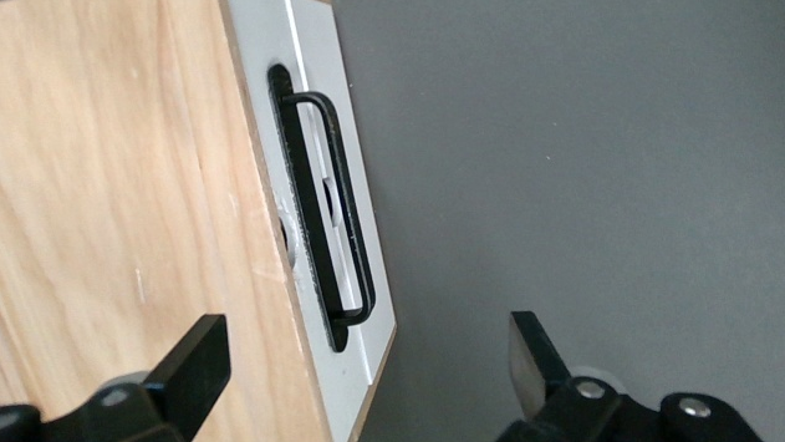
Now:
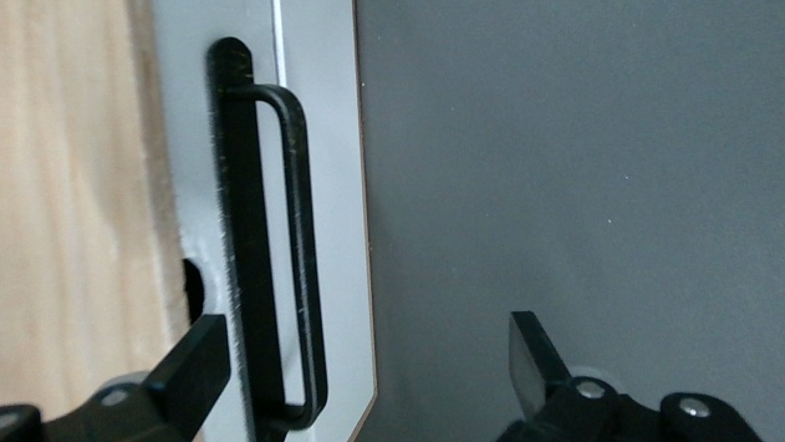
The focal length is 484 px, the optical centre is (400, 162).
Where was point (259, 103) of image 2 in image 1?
[300, 105]
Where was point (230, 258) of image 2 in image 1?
[299, 210]
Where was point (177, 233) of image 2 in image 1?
[272, 193]
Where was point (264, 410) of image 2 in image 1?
[332, 315]
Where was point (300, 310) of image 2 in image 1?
[351, 237]
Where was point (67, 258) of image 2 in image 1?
[201, 221]
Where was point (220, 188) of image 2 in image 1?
[287, 164]
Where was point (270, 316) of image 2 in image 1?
[327, 250]
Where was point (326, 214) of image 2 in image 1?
hidden
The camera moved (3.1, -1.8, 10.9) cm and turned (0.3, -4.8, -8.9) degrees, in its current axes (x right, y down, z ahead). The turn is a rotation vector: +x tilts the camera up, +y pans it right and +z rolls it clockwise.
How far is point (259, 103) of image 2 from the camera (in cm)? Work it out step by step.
Match in image 1: (300, 105)
Lens distortion: small
Corrected for the turn = (300, 105) rotated by (-0.3, 4.8, 8.9) degrees = (351, 97)
Disparity in x = 351 - 259 = 92 px
Pixels from centre = 351 - 400 = -49 px
Depth = (focal length * move right - pixels from centre * move ahead) / disparity = (484 * 3.1 - (-49) * 10.9) / 92 = (1500.4 - (-534.1)) / 92 = 2034.5 / 92 = 22.1 cm
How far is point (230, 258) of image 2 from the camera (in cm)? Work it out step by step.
Match in image 1: (299, 210)
Lens distortion: small
Corrected for the turn = (299, 210) rotated by (-0.3, 4.8, 8.9) degrees = (334, 199)
Disparity in x = 334 - 230 = 104 px
Pixels from centre = 334 - 400 = -66 px
Depth = (focal length * move right - pixels from centre * move ahead) / disparity = (484 * 3.1 - (-66) * 10.9) / 104 = (1500.4 - (-719.4)) / 104 = 2219.8 / 104 = 21.3 cm
